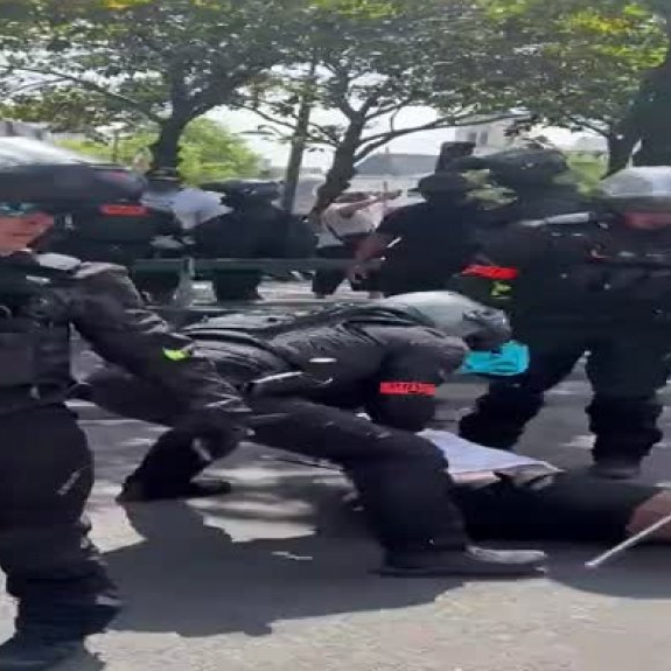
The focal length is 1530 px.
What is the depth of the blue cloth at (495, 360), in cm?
689.1
